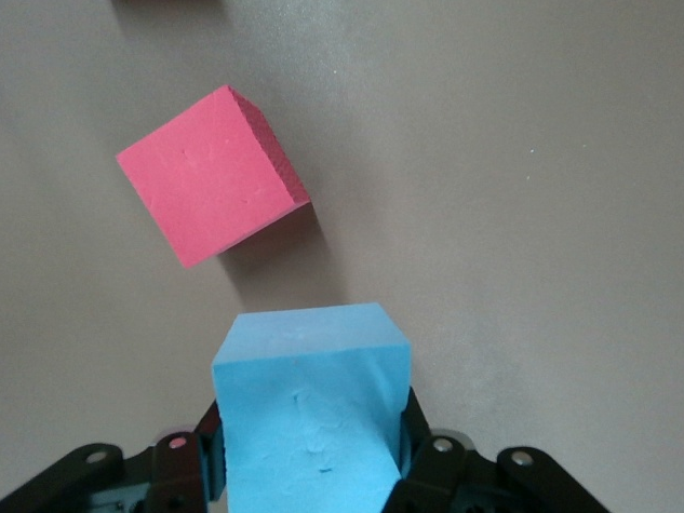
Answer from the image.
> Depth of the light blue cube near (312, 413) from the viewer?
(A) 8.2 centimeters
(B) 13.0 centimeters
B
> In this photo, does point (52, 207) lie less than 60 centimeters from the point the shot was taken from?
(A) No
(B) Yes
B
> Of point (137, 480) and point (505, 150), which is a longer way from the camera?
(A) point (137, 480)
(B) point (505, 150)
B
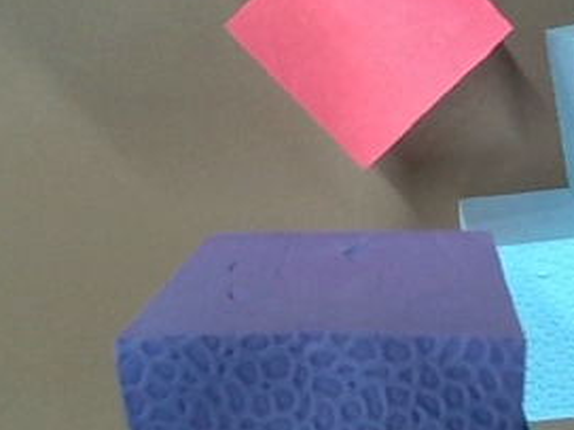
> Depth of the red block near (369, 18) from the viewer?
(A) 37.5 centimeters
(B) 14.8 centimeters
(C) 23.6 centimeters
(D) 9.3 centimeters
C
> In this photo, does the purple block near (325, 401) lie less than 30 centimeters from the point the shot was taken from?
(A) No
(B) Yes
B
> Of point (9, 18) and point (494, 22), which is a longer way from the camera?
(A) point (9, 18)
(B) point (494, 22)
A
